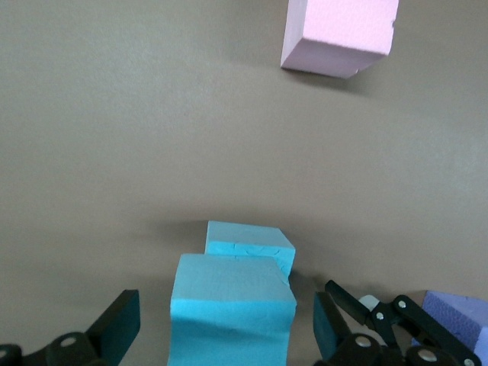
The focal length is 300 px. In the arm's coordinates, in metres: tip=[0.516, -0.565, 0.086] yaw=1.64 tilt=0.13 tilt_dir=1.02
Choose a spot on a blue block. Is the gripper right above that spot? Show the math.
Blue block: at (227, 238)
Where the gripper would land: (227, 298)
Error right in the picture ~ 0.002 m
Error up in the picture ~ 0.022 m
Picture right, in the arm's axes = (cos(yaw), sin(yaw)) = (cos(1.64), sin(1.64)) = (-0.069, 0.998)
Picture up, in the arm's axes = (-sin(yaw), cos(yaw)) = (-0.998, -0.069)
Move = error right * picture right + error up * picture up = 0.002 * (-0.069, 0.998) + 0.022 * (-0.998, -0.069) = (-0.022, 0.000) m
Target = tip + move = (0.516, -0.565) + (-0.022, 0.000) = (0.494, -0.565) m
Distance to move = sqrt((-0.022)**2 + 0.000**2) = 0.022 m
Lined up (within 0.02 m)? 0.022 >= 0.02, so no
